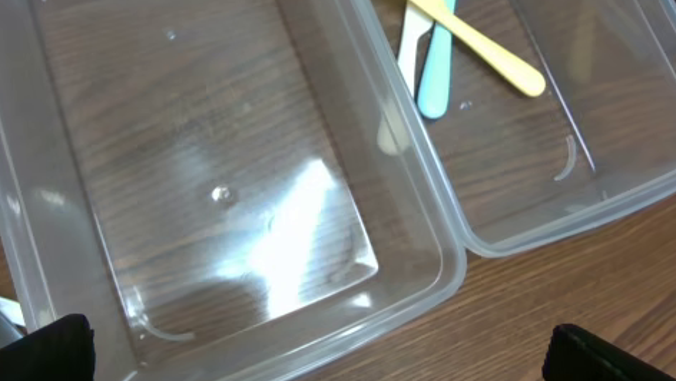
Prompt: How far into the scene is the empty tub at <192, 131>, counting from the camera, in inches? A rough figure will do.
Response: About 12in from the camera.

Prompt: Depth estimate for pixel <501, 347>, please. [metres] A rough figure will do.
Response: Roughly 0.32m from the viewpoint.

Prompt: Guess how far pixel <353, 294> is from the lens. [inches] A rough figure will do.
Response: Maybe 12in.

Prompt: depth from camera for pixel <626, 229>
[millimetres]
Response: The camera is 355mm from pixel <626, 229>.

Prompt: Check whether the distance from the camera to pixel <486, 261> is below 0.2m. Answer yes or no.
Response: No.

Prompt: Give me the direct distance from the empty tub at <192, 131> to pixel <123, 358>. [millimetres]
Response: About 145mm.

